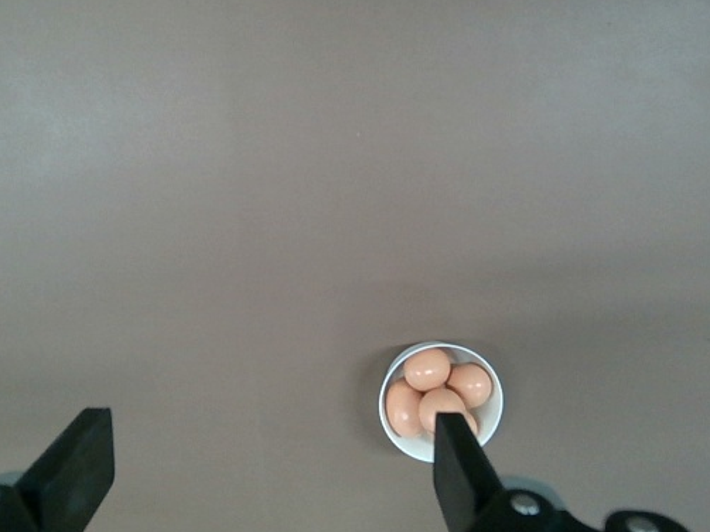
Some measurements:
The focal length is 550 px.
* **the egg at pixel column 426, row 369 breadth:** 4.6 centimeters.
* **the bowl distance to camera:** 52.6 centimeters.
